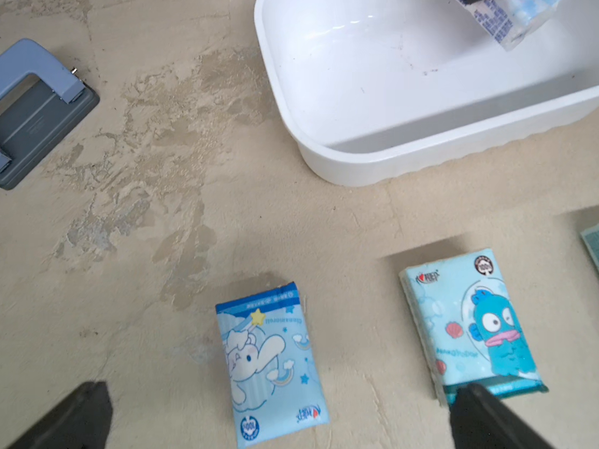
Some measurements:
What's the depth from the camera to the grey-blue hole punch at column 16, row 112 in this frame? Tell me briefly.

Around 11.3 in.

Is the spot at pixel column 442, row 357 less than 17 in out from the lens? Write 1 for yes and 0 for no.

1

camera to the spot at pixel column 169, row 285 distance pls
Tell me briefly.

Maybe 9.9 in.

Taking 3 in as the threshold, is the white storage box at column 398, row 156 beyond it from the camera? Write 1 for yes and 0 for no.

1

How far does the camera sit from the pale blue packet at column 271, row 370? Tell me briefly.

8.1 in, roughly.

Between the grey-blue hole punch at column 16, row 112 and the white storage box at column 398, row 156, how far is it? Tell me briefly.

Approximately 12.1 in.

